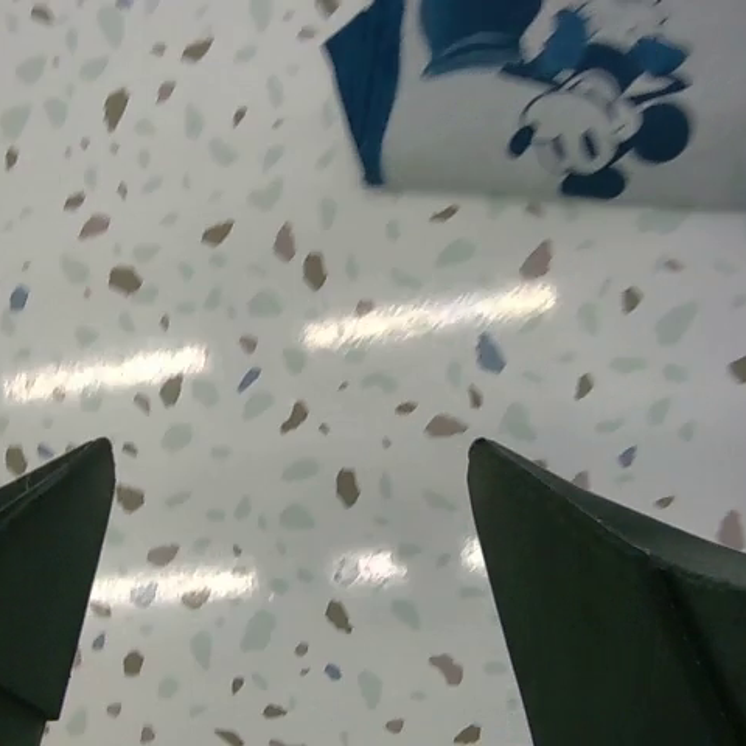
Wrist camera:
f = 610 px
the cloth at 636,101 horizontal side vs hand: right
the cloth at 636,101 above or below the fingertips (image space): above
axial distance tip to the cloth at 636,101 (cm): 20.8
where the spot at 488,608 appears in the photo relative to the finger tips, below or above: below
